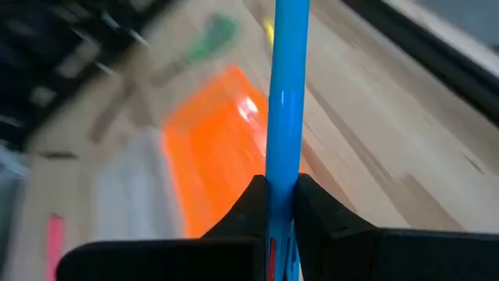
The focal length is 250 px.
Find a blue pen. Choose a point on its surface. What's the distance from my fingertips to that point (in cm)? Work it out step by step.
Where the fingertips would meet: at (279, 183), depth: about 10.9 cm
Blue pen: at (286, 97), depth: about 9.3 cm
Forward = object depth - fingertip depth = 9.3 - 10.9 = -1.6 cm
Right of the fingertips: about 0.1 cm
Down from the fingertips: about -3.4 cm
Straight-line distance = sqrt(forward^2 + right^2 + down^2) = sqrt((-1.6)^2 + 0.1^2 + (-3.4)^2) = 3.8 cm
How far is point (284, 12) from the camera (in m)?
0.091
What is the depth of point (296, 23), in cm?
9.1
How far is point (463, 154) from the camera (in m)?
0.202
